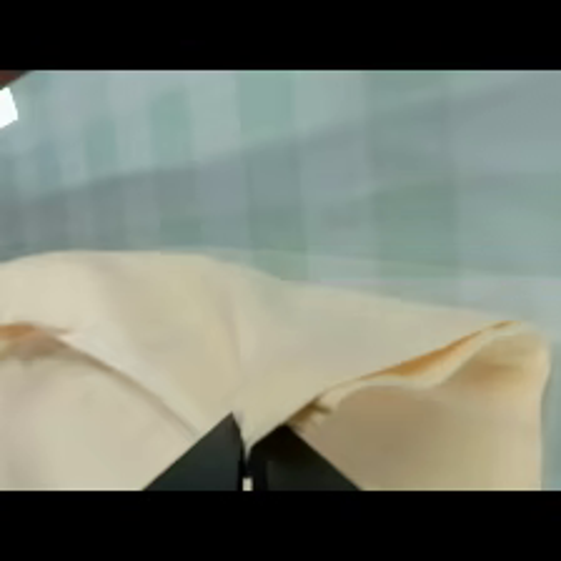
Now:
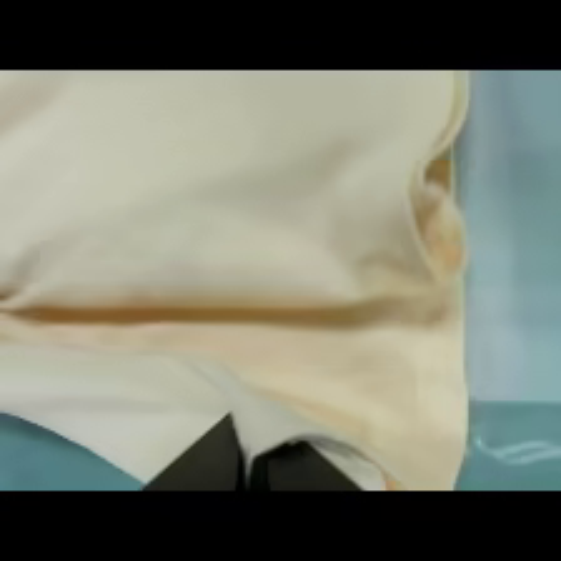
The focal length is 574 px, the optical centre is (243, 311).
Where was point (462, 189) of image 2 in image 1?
out of view
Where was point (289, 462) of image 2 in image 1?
on the gripper
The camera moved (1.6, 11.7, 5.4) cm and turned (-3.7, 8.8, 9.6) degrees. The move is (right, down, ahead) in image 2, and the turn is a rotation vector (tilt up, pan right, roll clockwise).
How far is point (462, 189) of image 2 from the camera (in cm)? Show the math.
In image 1: out of view, so can't triangulate
Estimated depth ≈ 20.0 cm
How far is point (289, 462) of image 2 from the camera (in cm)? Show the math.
In image 1: it moves with the camera, so can't triangulate
Estimated depth ≈ 14.6 cm
